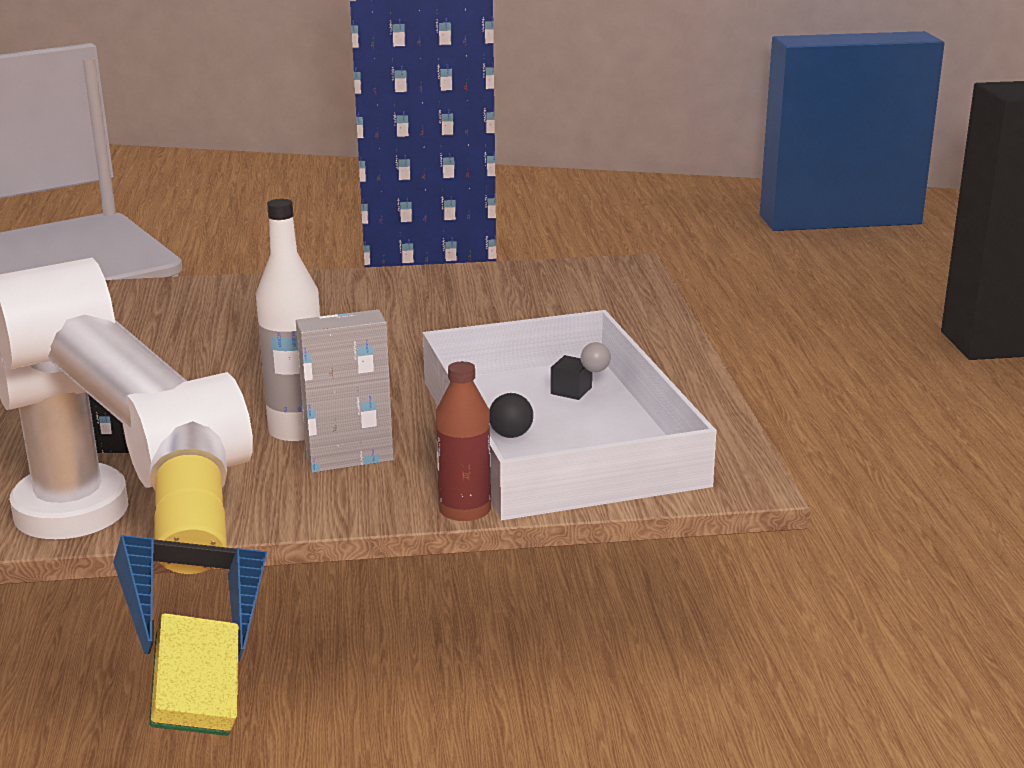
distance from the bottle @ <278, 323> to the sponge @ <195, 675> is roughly 0.61 metres
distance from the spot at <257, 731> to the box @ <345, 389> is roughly 0.89 metres
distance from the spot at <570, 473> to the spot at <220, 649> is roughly 0.51 metres
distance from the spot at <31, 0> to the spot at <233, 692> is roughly 4.70 metres
